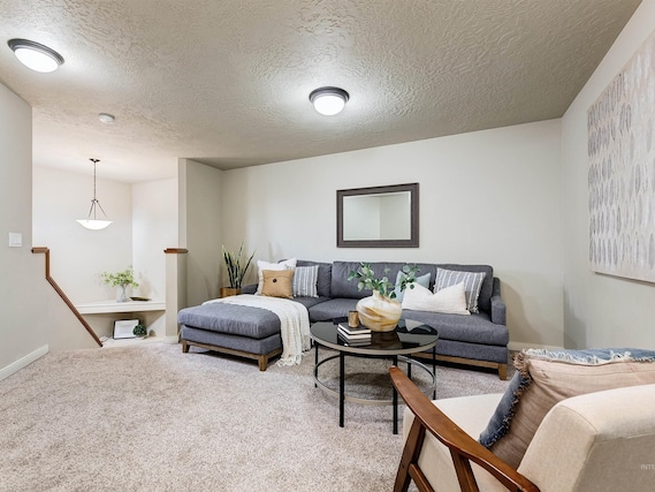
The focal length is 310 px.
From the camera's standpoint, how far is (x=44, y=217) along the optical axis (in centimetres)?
492

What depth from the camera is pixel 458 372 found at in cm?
264

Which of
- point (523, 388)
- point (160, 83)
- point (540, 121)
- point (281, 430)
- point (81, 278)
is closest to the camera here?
point (523, 388)

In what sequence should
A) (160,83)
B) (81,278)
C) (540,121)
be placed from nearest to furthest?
(160,83) < (540,121) < (81,278)

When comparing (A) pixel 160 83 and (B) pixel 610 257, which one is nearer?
(B) pixel 610 257

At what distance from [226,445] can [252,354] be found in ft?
3.68

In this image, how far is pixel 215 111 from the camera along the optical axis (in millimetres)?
2873

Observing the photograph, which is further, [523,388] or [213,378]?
[213,378]

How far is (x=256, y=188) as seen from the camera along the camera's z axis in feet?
15.7

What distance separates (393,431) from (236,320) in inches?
65.1

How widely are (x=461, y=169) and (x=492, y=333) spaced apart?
1872 mm

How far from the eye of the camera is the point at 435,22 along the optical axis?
1760 millimetres

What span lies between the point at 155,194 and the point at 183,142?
268cm

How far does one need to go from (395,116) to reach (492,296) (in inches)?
79.3

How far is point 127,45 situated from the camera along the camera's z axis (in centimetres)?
197

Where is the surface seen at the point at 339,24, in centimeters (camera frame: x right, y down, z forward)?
(7, -128, 179)

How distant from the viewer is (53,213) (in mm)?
5017

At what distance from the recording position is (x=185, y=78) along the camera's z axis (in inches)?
92.1

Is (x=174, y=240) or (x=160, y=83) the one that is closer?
(x=160, y=83)

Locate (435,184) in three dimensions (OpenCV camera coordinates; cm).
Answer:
(128, -72, 363)

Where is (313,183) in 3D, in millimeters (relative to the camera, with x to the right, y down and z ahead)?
(-195, -881, 4368)

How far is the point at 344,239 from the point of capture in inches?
163

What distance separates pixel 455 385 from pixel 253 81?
9.27 feet
